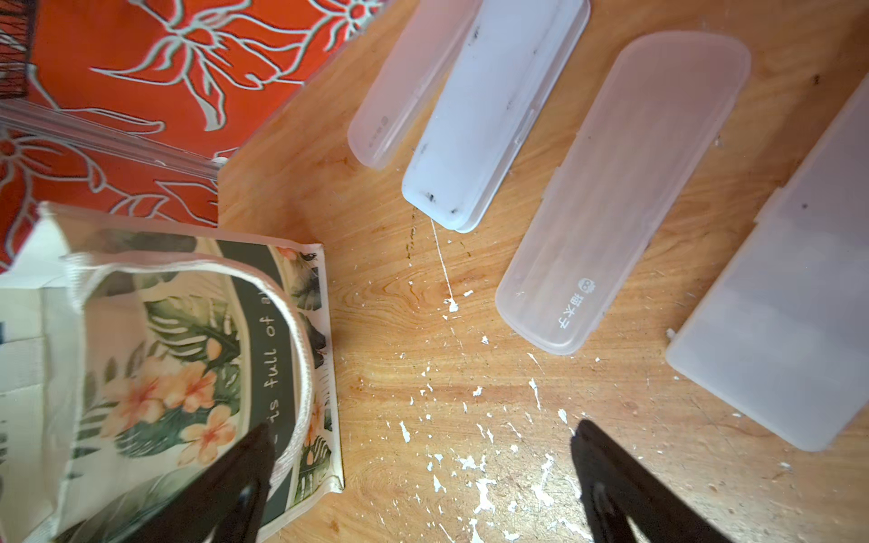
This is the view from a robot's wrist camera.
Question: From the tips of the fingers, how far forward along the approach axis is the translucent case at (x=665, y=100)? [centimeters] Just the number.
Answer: 15.9

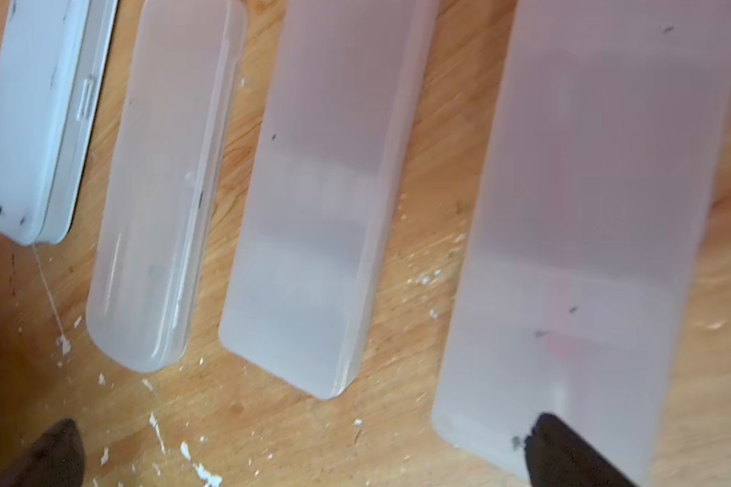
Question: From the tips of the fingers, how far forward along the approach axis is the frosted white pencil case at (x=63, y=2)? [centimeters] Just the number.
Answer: 26.5

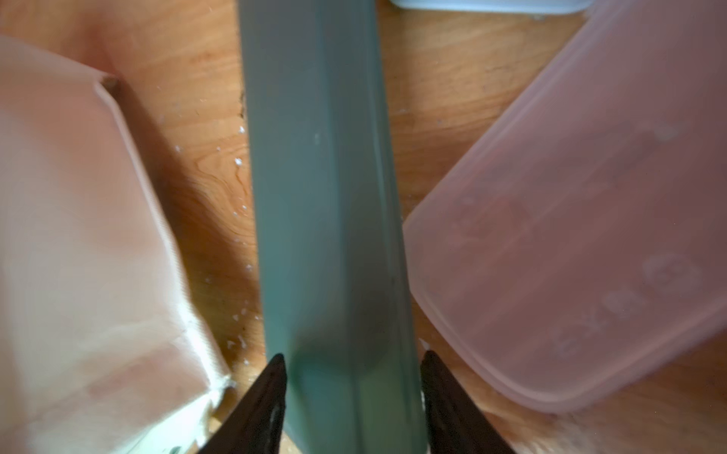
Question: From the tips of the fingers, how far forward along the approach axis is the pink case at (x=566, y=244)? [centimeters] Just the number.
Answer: 1.2

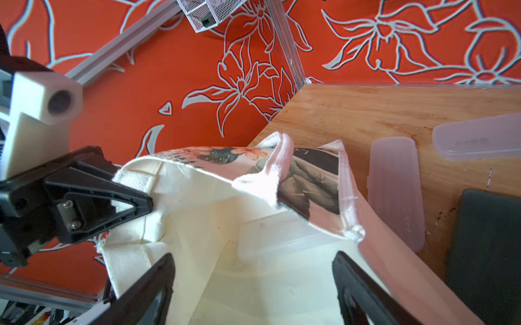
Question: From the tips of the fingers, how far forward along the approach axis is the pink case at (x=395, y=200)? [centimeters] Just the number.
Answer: 20.4

